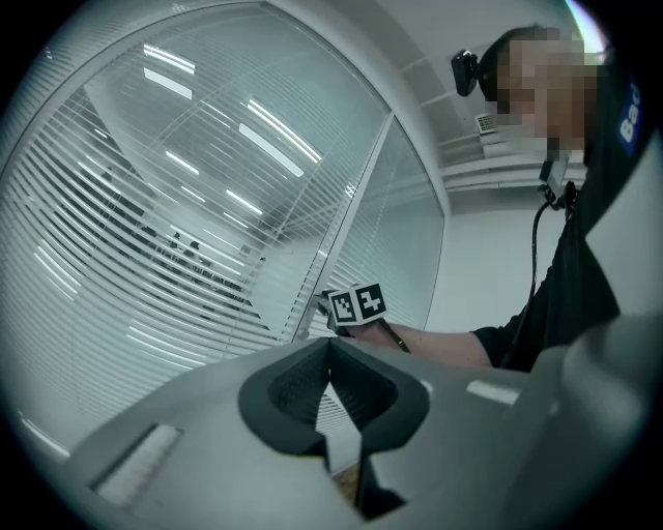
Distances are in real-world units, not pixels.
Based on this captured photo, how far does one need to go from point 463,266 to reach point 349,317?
1.234 metres

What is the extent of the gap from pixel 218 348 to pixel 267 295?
0.178 m

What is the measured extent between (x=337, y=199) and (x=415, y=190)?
64.8cm

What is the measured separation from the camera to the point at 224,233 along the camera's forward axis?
306 millimetres

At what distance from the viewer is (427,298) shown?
3.179 feet

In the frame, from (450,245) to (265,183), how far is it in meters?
1.424

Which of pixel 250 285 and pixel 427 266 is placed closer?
pixel 250 285

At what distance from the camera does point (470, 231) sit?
3.550 ft

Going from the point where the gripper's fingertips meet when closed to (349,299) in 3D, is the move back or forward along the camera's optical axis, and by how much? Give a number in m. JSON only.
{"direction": "forward", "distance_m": 0.142}

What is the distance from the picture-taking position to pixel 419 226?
853mm

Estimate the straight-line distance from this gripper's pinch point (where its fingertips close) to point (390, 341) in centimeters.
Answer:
17.6

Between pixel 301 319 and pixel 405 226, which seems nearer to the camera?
pixel 301 319

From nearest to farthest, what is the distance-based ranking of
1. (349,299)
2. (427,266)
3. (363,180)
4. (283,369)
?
(283,369), (349,299), (363,180), (427,266)

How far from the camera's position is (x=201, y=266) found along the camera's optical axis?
0.278 m

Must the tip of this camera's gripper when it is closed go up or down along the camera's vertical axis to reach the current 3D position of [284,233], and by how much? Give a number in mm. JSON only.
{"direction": "up", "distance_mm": 130}

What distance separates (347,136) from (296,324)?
68.5 centimetres

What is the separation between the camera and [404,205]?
746 millimetres

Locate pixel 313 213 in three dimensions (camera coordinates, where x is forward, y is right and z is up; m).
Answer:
(0.442, -0.053, 0.143)

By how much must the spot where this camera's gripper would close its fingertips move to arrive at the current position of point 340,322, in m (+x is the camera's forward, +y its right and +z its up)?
(0.164, 0.008, -0.056)

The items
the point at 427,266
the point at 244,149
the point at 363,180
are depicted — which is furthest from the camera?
the point at 427,266

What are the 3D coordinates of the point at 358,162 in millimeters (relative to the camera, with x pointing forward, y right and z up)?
(542, 107, 393)

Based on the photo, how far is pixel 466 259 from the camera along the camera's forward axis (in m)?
1.005

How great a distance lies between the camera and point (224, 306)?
1.011 ft

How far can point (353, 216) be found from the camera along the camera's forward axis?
50.5 centimetres

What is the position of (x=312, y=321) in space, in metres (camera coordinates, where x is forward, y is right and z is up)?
(0.427, -0.054, -0.168)

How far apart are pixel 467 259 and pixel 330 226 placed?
119.3 cm

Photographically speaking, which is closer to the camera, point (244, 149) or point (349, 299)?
point (349, 299)
